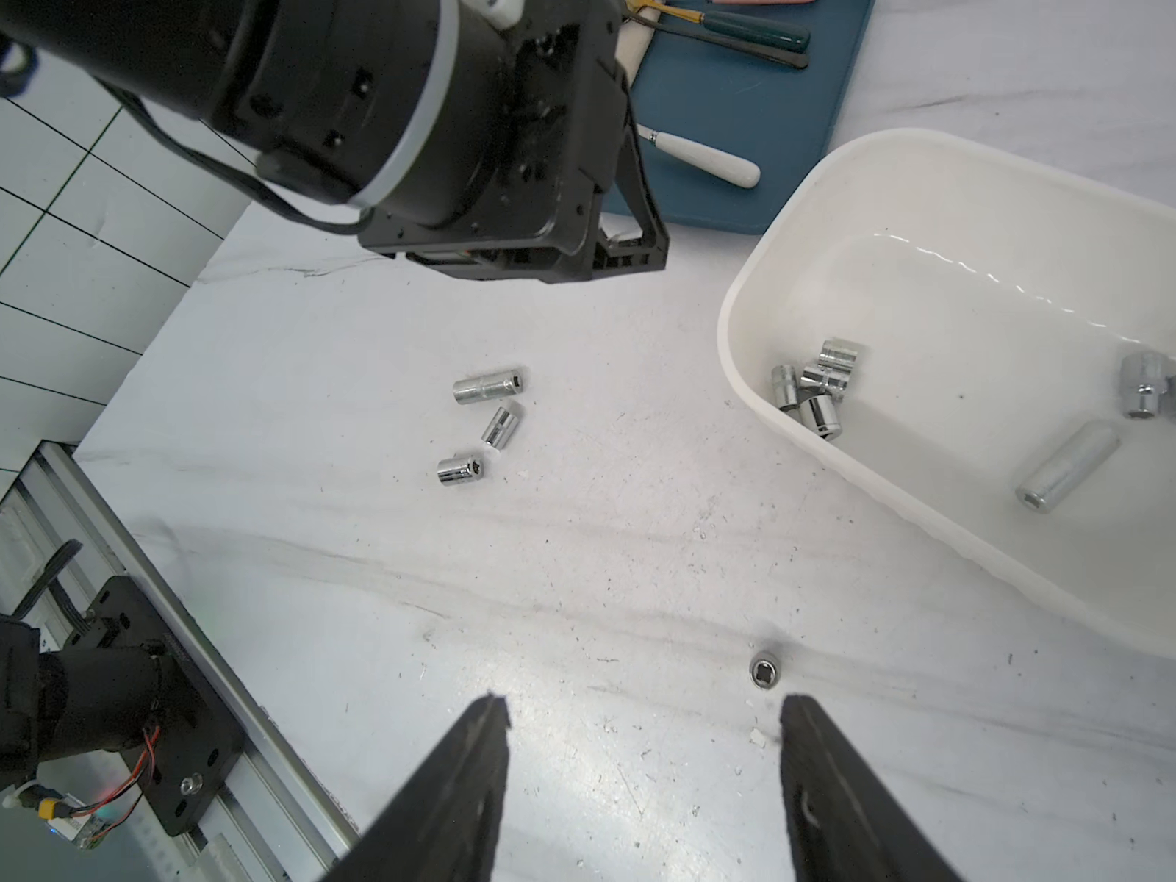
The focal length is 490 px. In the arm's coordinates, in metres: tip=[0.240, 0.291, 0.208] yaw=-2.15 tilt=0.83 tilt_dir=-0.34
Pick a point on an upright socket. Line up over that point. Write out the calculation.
Upright socket: pixel (764, 671)
Where the gripper would land: (735, 661)
Gap right in the picture ≈ 0.015 m
Gap up in the picture ≈ -0.003 m
Picture right, in the arm's axes = (cos(yaw), sin(yaw)) = (cos(-2.15), sin(-2.15)) = (-0.547, -0.837)
Picture up, in the arm's axes = (-sin(yaw), cos(yaw)) = (0.837, -0.547)
Move = gap right * picture right + gap up * picture up = 0.015 * (-0.547, -0.837) + (-0.003) * (0.837, -0.547) = (-0.011, -0.011) m
Target = tip + move = (0.240, 0.291) + (-0.011, -0.011) = (0.229, 0.280) m
Length of the move = sqrt((-0.011)^2 + (-0.011)^2) = 0.016 m
Lined up already (within 0.02 m)? 0.016 < 0.02, so yes
